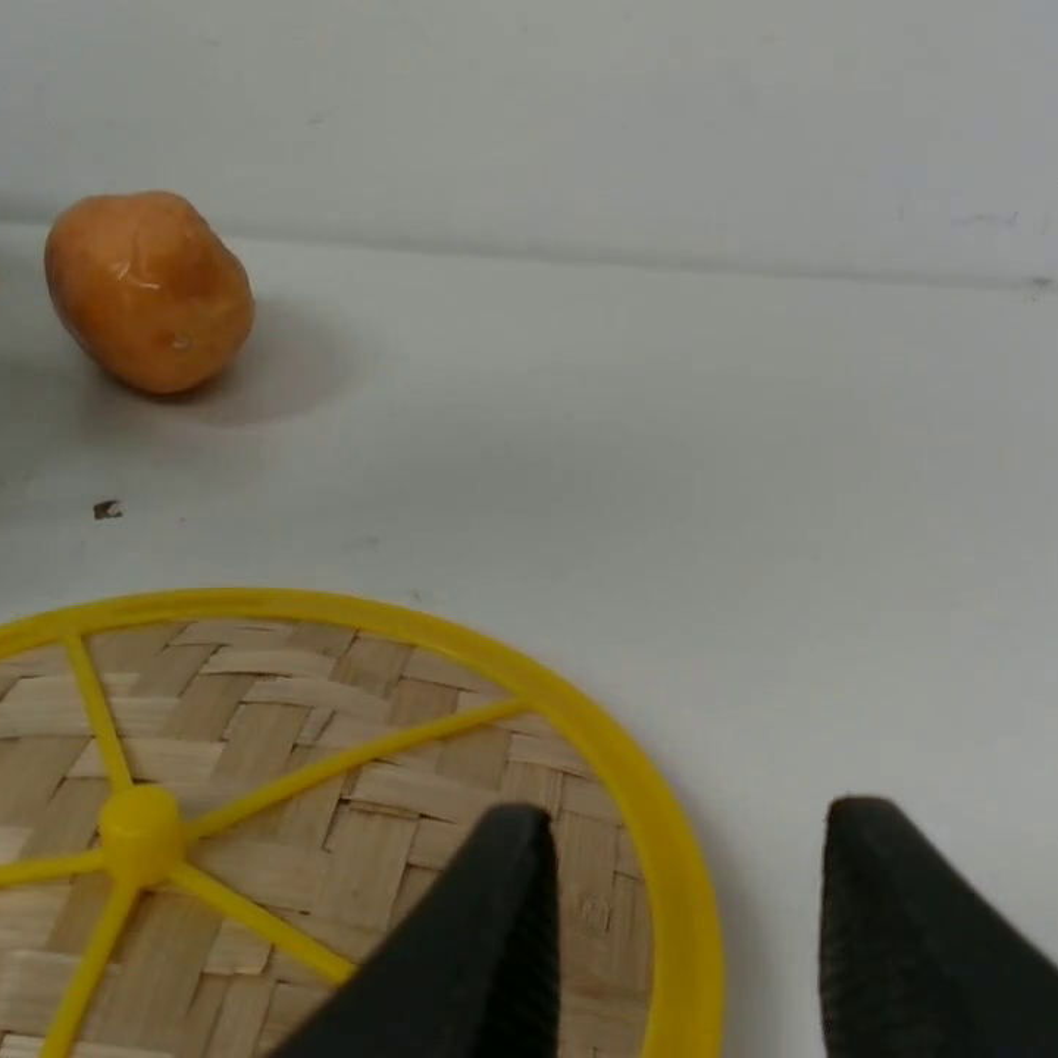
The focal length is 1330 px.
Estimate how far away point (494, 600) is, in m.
0.377
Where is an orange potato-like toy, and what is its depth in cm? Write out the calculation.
Pixel: (147, 281)
Edges: (77, 202), (217, 374)
Span in pixels = sqrt((217 - 77)^2 + (374 - 202)^2) = 222 px
Actual span ≈ 6.9 cm
Distance = focal length * actual span / span in pixels = 1330 * 6.9 / 222 = 41.3 cm
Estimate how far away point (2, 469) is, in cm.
41.7
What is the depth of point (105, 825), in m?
0.246
